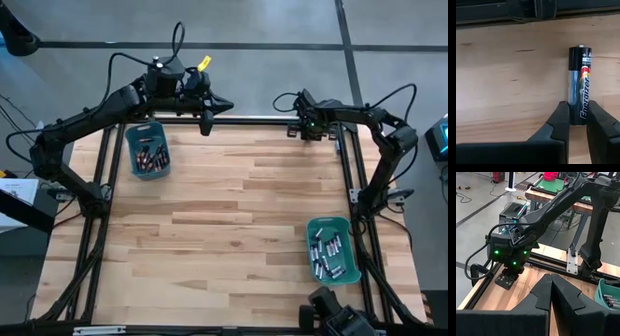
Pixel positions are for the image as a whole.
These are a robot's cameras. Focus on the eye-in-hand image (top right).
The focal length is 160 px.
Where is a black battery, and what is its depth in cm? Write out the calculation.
Position in the image: (579, 81)
Endpoints: (578, 125), (580, 45)
Span in the image = √((580 - 578)² + (125 - 45)²) = 80 px
True span ≈ 4.7 cm
Depth = focal length × true span / span in the image = 160 × 4.7 / 80 = 9.4 cm
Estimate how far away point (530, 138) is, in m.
0.06
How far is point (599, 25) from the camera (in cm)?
9.8
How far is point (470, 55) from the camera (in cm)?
9.8
